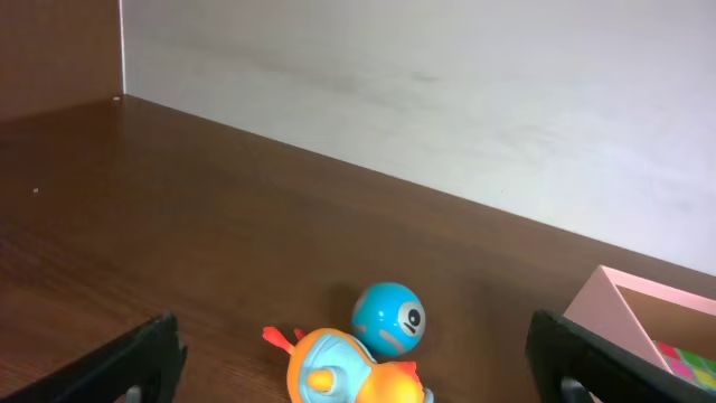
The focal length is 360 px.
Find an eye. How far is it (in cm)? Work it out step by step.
Position in the image: (411, 314)
Endpoints: (411, 301), (411, 336)
Size in the image = 336 - 301 = 35 px
Real size ≈ 2.6 cm
Distance from the camera = focal length * real size / size in the image = 360 * 2.6 / 35 = 26.7 cm
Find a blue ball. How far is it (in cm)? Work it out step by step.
Position in the image: (388, 312)
Endpoints: (364, 294), (414, 345)
Size in the image = sqrt((414 - 364)^2 + (345 - 294)^2) = 71 px
Real size ≈ 5.4 cm
Distance from the camera = focal length * real size / size in the image = 360 * 5.4 / 71 = 27.4 cm
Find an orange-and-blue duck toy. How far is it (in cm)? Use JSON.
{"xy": [337, 375], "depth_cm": 22.2}
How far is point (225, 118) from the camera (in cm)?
65.3
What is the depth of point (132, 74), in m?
0.655
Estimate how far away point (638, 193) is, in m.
0.561
